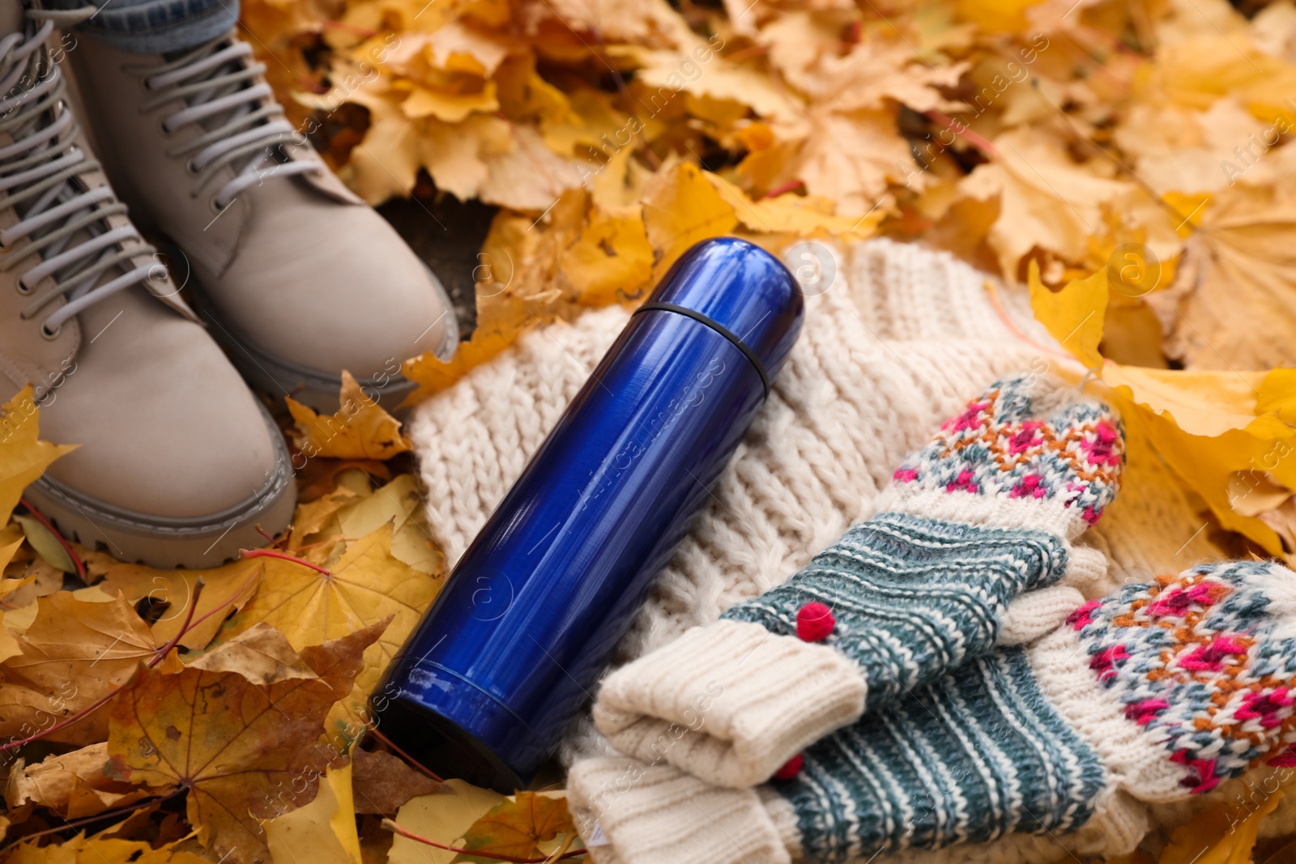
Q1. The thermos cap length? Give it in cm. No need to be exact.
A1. Roughly 6 cm at its longest.

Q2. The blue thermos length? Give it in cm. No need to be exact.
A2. Roughly 24 cm at its longest.

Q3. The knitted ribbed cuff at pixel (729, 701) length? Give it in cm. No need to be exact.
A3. Roughly 10 cm at its longest.

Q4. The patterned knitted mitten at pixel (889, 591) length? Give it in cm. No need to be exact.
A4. Roughly 22 cm at its longest.

